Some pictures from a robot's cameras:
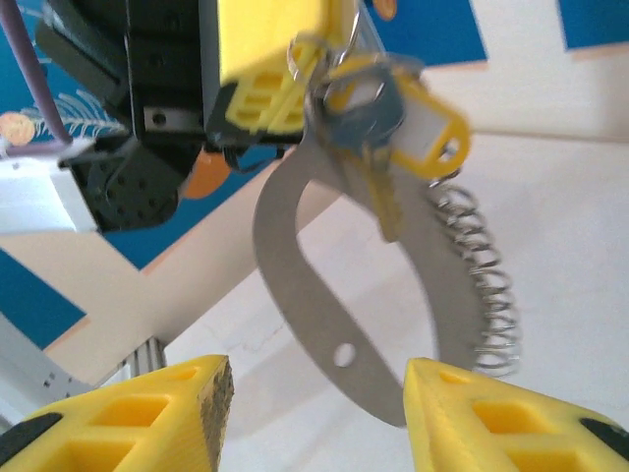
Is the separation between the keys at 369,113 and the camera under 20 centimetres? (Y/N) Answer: Y
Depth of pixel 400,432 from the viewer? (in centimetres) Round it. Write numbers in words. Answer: Thirty-eight centimetres
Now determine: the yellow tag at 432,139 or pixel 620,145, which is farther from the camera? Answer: Pixel 620,145
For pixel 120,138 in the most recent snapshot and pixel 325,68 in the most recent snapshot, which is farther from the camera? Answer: Pixel 120,138 in the most recent snapshot
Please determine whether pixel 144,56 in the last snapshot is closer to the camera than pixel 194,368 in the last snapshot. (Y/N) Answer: N
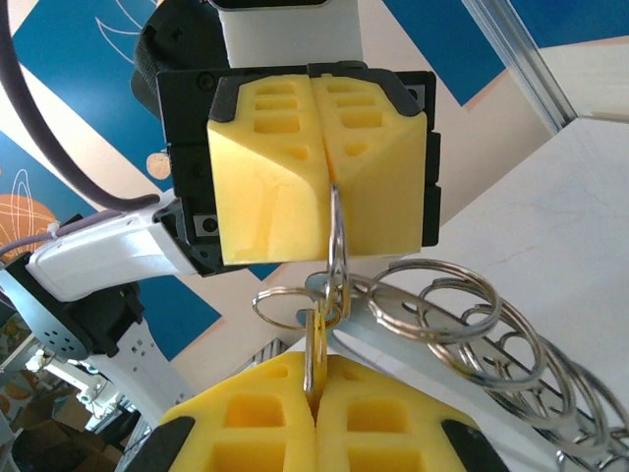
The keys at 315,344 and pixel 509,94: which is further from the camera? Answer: Pixel 509,94
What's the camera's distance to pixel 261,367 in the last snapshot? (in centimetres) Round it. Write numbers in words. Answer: Eight centimetres
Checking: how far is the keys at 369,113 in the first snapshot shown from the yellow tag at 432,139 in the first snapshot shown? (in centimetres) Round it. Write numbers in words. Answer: Two centimetres
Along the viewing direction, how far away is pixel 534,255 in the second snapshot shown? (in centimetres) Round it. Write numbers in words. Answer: Fifty-one centimetres
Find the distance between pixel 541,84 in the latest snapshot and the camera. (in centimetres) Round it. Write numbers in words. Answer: Sixty-eight centimetres
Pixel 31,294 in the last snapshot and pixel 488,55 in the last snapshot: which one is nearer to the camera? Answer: Pixel 31,294 in the last snapshot
